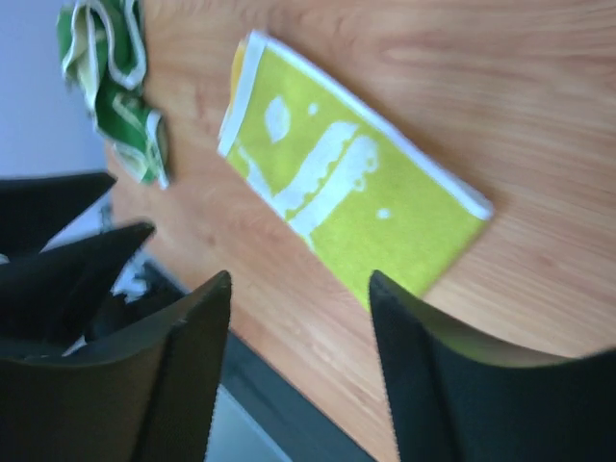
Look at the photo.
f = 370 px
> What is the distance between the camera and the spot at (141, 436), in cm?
Close to 6.8 cm.
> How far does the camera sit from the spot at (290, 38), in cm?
I'd estimate 30.3 cm.
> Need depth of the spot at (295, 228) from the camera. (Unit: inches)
It's roughly 13.0 in from the lens.
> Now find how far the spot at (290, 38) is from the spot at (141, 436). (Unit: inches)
roughly 12.1 in
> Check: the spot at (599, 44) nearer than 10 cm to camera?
no
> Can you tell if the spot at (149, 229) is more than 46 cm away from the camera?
no
